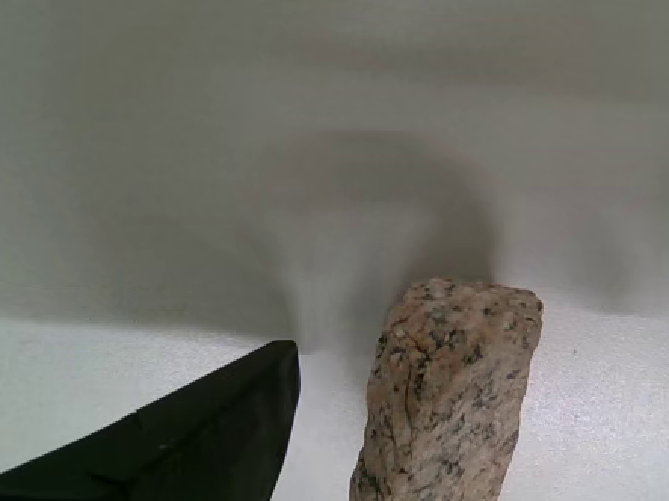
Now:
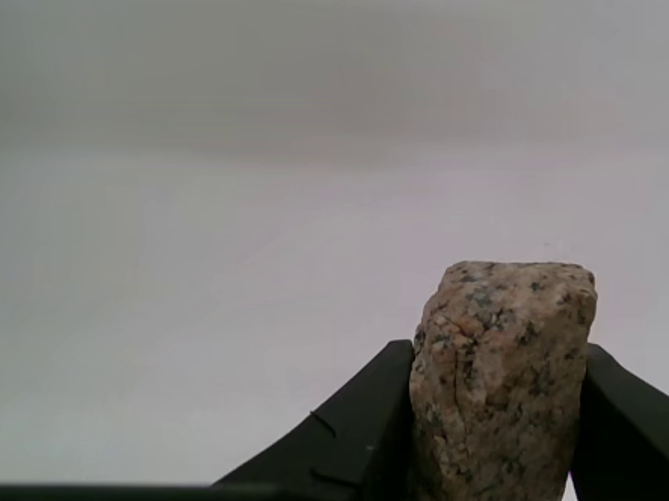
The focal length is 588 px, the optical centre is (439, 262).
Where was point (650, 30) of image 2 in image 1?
out of view
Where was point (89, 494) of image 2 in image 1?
on the gripper
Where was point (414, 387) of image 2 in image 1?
on the gripper
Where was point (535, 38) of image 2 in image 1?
out of view
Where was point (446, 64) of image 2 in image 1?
out of view
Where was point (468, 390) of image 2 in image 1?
moved
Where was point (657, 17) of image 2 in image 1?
out of view
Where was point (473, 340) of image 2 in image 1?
moved
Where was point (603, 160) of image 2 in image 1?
out of view
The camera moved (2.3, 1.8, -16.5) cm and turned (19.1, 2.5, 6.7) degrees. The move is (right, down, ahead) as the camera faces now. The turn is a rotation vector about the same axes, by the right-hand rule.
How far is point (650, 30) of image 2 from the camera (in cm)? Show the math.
Same point in image 1: out of view, so can't triangulate
Depth ≈ 30.3 cm
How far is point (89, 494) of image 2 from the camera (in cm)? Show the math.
Same point in image 1: it moves with the camera, so can't triangulate
Depth ≈ 3.5 cm
